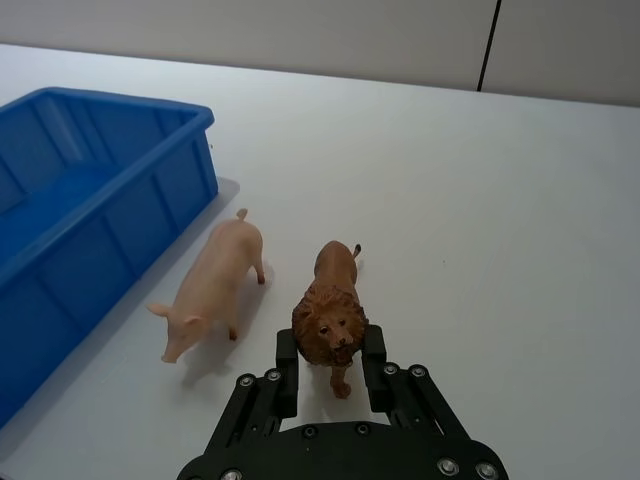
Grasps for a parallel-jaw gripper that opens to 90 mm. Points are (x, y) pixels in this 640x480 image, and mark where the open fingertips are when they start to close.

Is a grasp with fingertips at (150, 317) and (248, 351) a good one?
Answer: Yes

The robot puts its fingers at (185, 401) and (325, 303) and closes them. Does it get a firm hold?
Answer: No

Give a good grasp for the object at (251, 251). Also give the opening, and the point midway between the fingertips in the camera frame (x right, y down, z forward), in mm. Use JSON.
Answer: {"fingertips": [[147, 331], [278, 256]], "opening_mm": 88, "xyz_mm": [-60, 31, 236]}

